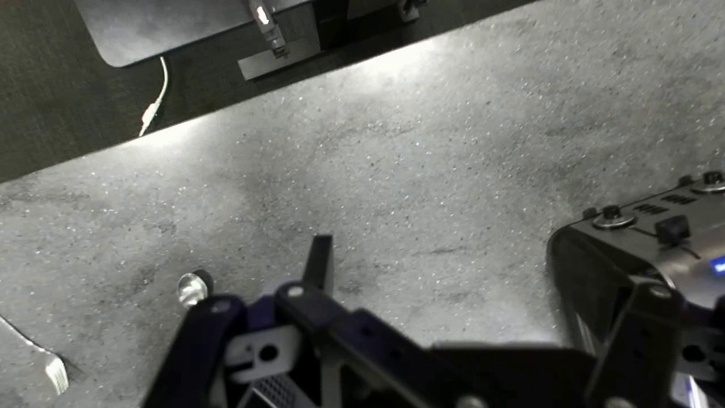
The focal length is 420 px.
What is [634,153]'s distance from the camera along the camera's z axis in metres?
0.580

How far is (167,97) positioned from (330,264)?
63.45 inches

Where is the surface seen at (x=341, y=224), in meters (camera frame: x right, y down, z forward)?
(-0.032, 0.025, 0.558)

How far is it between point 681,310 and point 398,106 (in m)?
0.457

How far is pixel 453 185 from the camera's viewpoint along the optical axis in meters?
0.563

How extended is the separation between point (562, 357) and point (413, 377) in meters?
0.039

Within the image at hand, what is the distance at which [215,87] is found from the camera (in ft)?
4.998

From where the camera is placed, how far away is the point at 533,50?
542 mm

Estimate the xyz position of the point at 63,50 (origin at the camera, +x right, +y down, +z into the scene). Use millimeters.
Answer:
(-1082, -556, 1492)

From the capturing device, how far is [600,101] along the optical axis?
0.562 m

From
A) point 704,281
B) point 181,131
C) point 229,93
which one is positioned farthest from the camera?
point 229,93

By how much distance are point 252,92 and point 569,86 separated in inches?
48.10

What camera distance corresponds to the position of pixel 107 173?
51.6 cm

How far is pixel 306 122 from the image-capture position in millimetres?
529

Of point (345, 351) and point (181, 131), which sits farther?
point (181, 131)

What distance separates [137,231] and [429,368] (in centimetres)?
54.7

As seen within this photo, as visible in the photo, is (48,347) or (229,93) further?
(229,93)

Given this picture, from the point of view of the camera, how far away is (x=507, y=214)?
57.8 centimetres

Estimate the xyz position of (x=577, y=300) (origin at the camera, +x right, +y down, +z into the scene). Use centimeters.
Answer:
(7.5, 3.3, 14.6)

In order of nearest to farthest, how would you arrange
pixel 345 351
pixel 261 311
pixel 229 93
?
pixel 345 351, pixel 261 311, pixel 229 93

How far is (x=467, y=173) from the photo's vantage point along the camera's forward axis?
1.843ft

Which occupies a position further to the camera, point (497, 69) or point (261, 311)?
point (497, 69)

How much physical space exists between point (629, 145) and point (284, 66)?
3.925 ft
